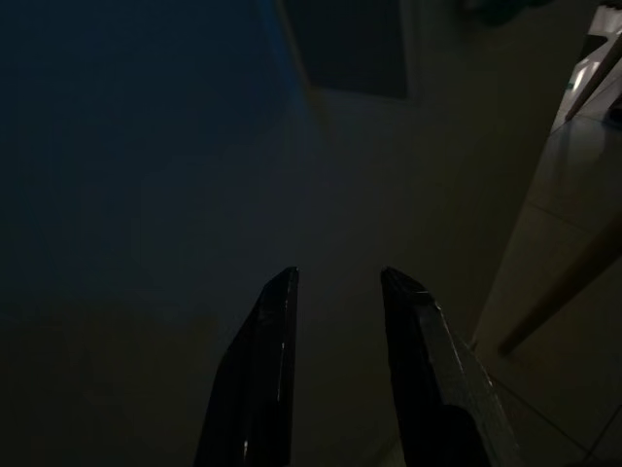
Of point <481, 442> and point <411, 300>, the one in front from the camera's view is point <481, 442>.
The depth of point <438, 352> is 0.074 m.
The distance from the camera to point <414, 309> is 0.083 m.
From the camera's viewpoint, the farther of point <586, 435> and point <447, 370> is point <586, 435>.
The depth of point <424, 351> is 0.075 m.
